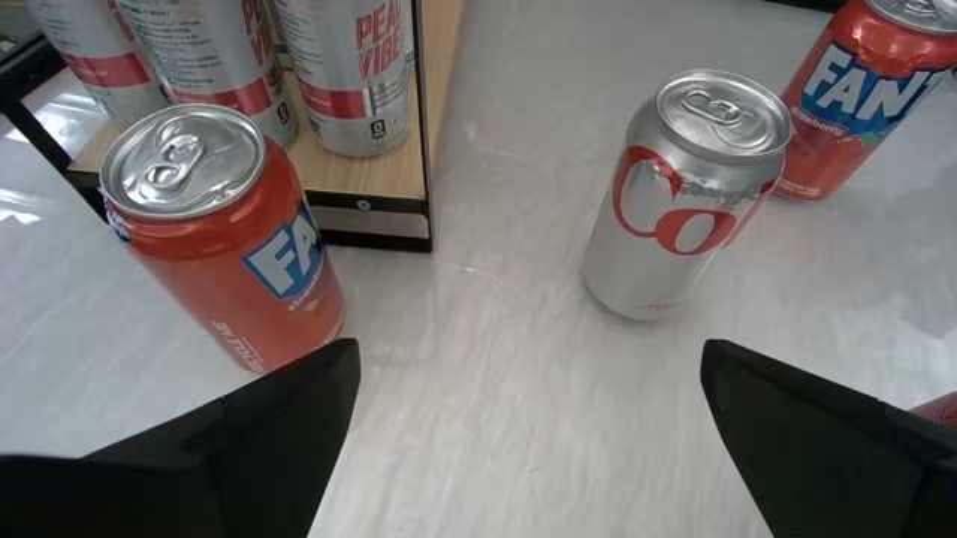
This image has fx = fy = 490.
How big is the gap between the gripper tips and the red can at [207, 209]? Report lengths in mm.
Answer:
~114 mm
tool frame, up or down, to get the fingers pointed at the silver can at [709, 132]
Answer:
up
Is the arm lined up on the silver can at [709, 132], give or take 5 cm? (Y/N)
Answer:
N
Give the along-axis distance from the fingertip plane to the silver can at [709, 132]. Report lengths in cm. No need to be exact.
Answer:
~10 cm
